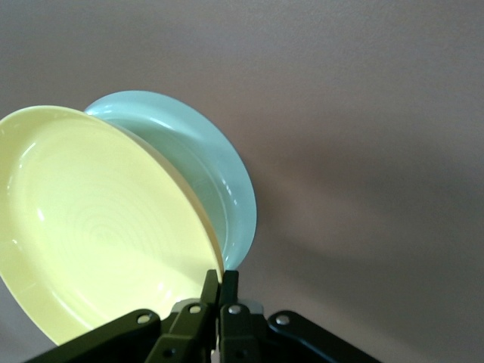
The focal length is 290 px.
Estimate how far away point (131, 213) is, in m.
0.173
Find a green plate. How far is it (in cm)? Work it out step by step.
Location: (216, 186)
Edge pixels: (126, 91), (254, 235)
Span in the image = sqrt((254 - 126)^2 + (235 - 91)^2) = 193 px
Real span: about 14.5 cm
Depth = focal length * real span / span in the image = 290 * 14.5 / 193 = 21.8 cm
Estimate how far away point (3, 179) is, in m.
0.185
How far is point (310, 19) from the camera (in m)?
0.164
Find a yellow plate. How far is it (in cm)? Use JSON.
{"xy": [98, 234], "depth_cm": 18.8}
